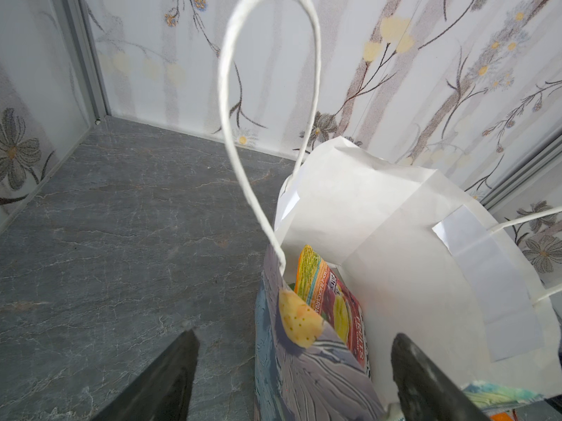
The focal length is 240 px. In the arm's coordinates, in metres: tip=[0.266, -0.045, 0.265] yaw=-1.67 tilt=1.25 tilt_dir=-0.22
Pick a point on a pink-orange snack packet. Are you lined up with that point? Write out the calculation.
Pink-orange snack packet: at (333, 302)
Spot straight below the gripper: (219, 412)
Offset right in the picture ≈ 0.093 m
Offset up in the picture ≈ 0.081 m
Picture right, in the arm's axes = (cos(yaw), sin(yaw)) = (cos(-1.67), sin(-1.67)) = (-0.099, -0.995)
Picture up, in the arm's axes = (-sin(yaw), cos(yaw)) = (0.995, -0.099)
Move = offset right * picture right + offset up * picture up = 0.093 * (-0.099, -0.995) + 0.081 * (0.995, -0.099) = (0.071, -0.101) m
Target = tip + move = (0.266, -0.045) + (0.071, -0.101) = (0.337, -0.146) m
Distance to move = sqrt(0.071^2 + (-0.101)^2) = 0.123 m
Lined up (within 0.02 m)? 0.123 >= 0.02, so no
